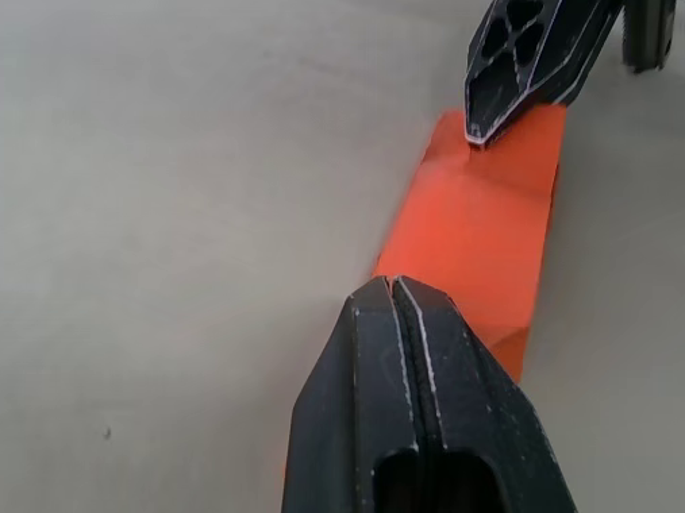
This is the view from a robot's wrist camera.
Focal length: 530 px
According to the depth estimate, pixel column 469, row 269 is 11.0 centimetres from the camera.
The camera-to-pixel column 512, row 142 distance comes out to 14.0 centimetres.
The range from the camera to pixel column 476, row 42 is 14.6 centimetres.
